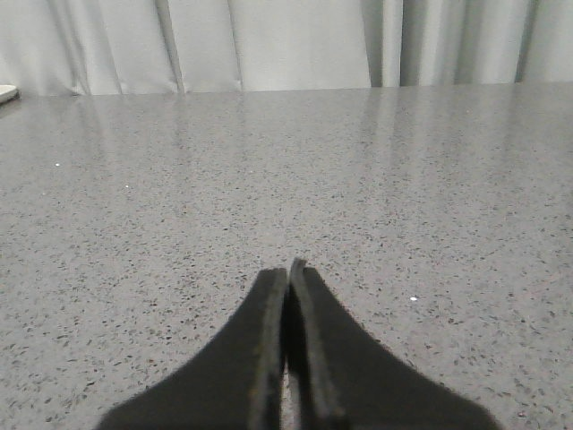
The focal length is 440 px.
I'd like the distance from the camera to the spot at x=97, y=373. About 7.5 inches.
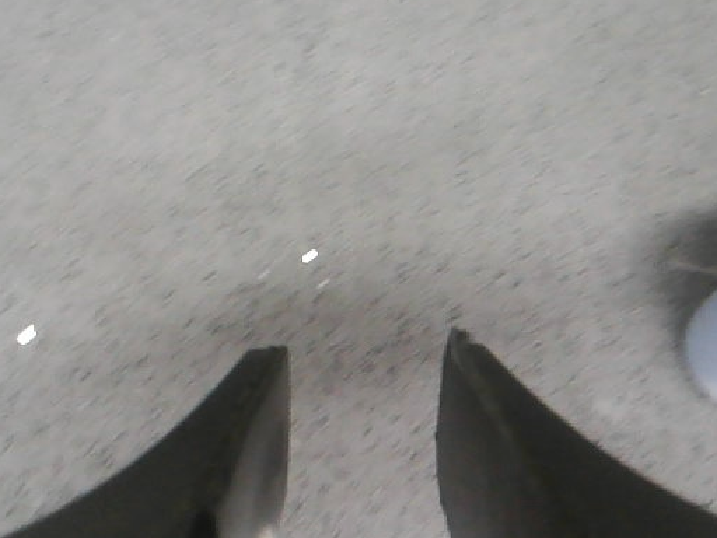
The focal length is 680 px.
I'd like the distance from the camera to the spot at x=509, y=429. About 3.5 inches.
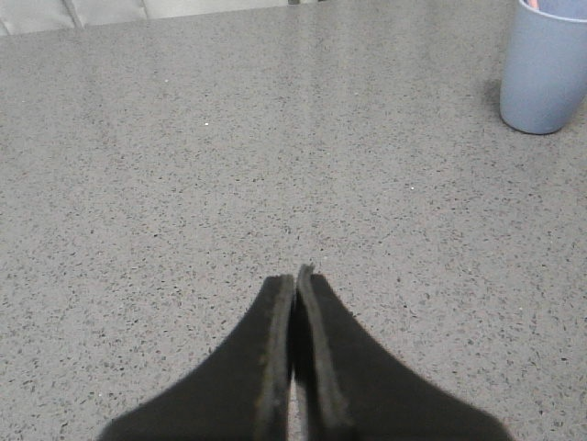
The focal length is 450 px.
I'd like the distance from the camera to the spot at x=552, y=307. About 10.7 inches.
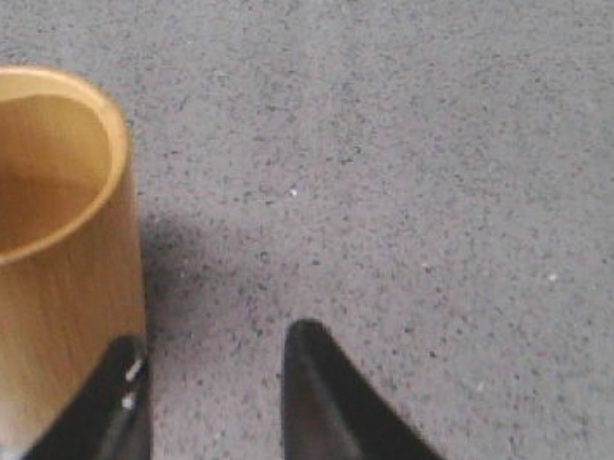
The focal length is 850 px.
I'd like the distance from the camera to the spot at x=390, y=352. About 14.4 inches.
